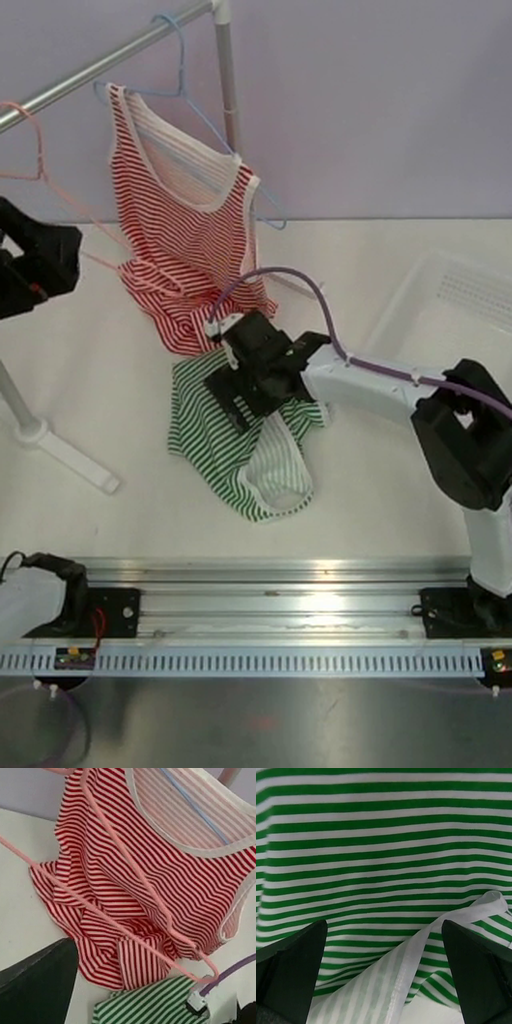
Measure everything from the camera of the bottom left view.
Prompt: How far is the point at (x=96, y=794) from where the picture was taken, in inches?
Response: 22.1in

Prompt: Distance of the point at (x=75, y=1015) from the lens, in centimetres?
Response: 60.3cm

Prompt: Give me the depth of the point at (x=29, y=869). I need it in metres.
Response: 0.724m

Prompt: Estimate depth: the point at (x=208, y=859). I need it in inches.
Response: 19.7in

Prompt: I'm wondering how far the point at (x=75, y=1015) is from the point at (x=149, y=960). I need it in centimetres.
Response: 14.7cm

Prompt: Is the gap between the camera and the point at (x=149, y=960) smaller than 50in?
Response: Yes

